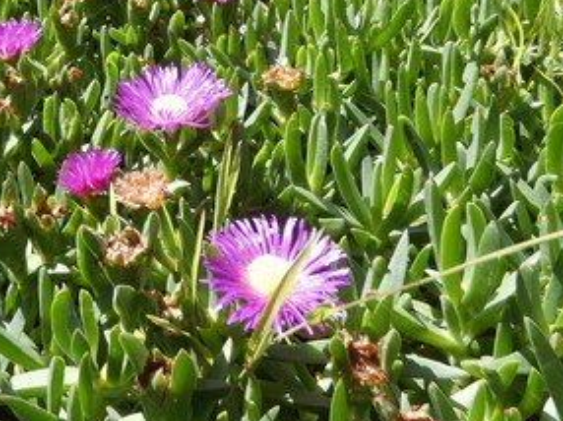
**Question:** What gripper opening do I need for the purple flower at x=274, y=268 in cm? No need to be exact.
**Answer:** 5

